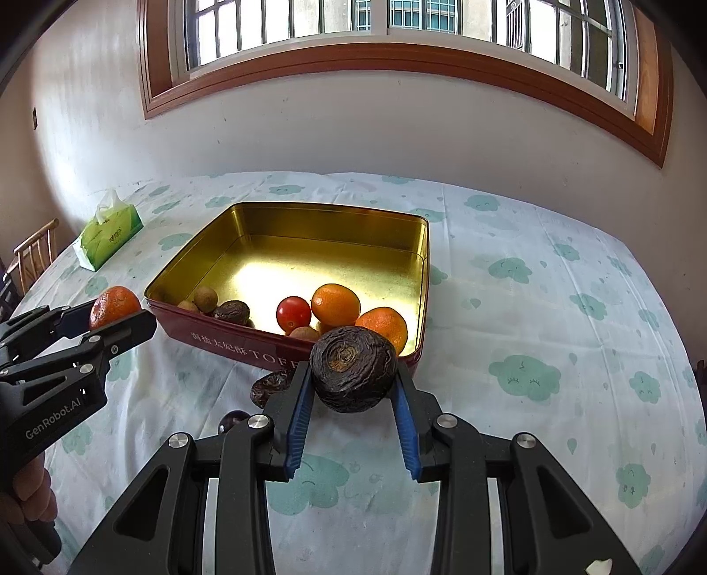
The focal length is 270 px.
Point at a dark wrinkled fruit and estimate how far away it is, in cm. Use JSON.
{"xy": [352, 369], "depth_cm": 10.5}
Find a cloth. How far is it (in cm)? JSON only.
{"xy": [530, 310], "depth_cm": 23.9}
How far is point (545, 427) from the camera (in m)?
0.154
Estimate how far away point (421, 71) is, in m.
0.393
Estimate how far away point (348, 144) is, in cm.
55.5
